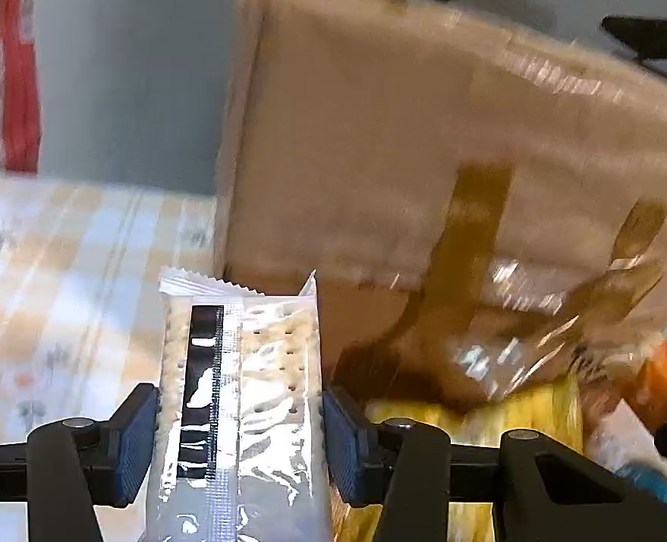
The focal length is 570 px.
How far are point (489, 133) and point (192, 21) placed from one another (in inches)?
48.93

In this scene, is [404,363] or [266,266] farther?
[404,363]

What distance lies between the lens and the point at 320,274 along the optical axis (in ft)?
0.882

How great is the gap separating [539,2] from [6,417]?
5.066 feet

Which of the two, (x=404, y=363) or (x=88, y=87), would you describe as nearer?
(x=404, y=363)

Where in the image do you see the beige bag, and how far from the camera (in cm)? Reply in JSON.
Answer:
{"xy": [439, 144], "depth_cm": 24.2}

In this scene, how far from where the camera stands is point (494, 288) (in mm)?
282

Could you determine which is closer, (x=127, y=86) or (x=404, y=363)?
(x=404, y=363)

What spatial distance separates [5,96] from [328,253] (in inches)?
24.80

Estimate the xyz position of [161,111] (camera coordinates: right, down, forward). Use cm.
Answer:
(-42.1, -39.8, 133.3)

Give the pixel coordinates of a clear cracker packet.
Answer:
(236, 395)

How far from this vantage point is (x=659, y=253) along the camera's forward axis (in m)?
0.297

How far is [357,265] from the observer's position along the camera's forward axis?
0.883 feet

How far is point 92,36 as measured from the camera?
3.508 ft

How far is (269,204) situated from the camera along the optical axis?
24.7 cm

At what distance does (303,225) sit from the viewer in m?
0.254

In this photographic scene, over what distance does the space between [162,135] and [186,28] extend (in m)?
0.282

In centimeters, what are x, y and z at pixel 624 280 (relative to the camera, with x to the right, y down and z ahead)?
(16.9, 0.6, 29.8)

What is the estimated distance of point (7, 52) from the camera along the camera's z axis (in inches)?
24.89
